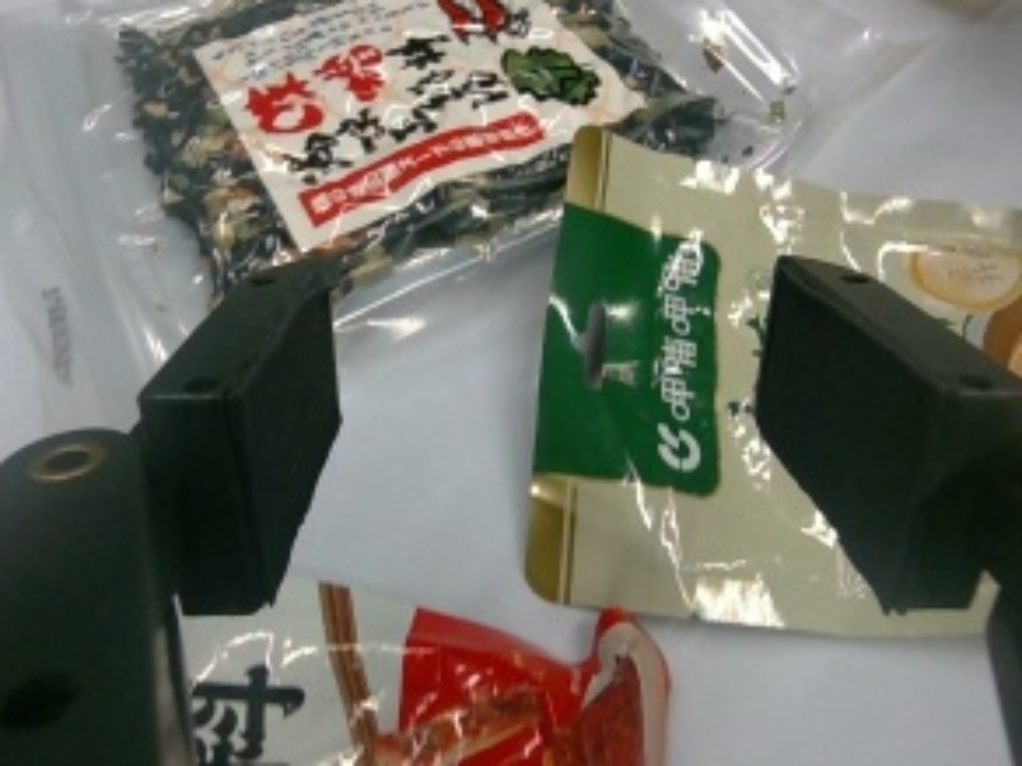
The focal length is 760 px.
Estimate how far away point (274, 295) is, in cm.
9.7
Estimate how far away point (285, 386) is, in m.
0.088
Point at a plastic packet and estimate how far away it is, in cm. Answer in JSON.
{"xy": [327, 103], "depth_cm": 24.1}
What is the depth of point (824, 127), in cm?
26.8
